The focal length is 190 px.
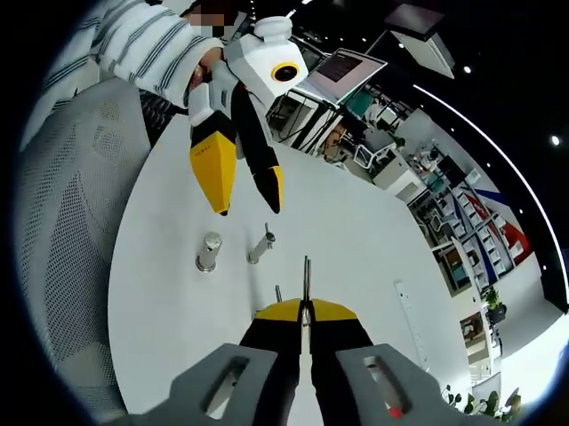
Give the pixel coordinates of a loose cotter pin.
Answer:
(307, 271)

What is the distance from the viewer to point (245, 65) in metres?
0.117

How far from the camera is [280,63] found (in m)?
0.127

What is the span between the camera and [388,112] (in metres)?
4.572

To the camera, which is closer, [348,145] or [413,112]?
[348,145]

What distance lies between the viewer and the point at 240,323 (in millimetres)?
194

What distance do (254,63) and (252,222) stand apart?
0.232 metres

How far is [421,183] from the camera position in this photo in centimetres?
305.6

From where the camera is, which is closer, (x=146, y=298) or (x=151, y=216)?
(x=146, y=298)

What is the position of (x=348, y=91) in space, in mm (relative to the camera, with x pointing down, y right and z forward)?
(-398, 165, 485)

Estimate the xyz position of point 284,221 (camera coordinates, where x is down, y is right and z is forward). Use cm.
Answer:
(0.7, -2.2, 34.2)

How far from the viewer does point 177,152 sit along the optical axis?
0.294 metres

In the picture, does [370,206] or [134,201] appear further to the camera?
[370,206]

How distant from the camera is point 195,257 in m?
0.212

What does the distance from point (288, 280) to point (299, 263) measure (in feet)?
0.131

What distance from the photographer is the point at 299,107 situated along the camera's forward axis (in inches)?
81.51

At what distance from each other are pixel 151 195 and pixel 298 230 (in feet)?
0.853

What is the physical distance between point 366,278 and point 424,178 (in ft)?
13.304
